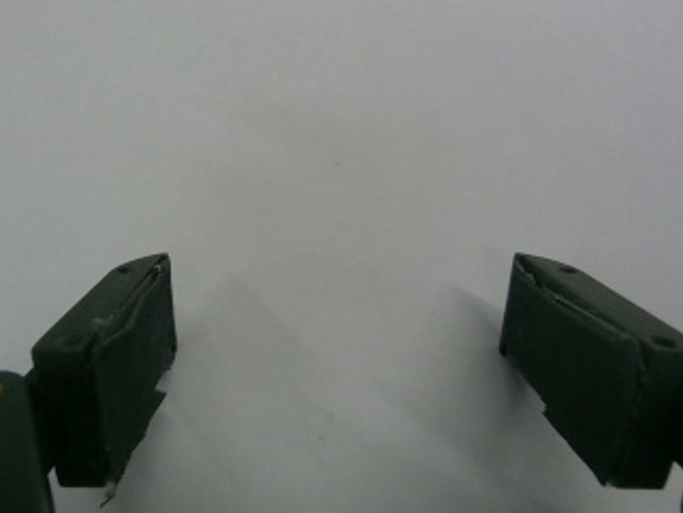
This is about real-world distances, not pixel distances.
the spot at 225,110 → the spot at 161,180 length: 3.1 cm
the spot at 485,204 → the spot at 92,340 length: 10.3 cm
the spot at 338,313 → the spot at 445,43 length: 10.6 cm
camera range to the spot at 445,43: 16.0 cm
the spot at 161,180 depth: 12.3 cm
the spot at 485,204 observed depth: 12.8 cm
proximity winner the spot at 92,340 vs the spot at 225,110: The spot at 92,340
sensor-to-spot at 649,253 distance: 12.5 cm
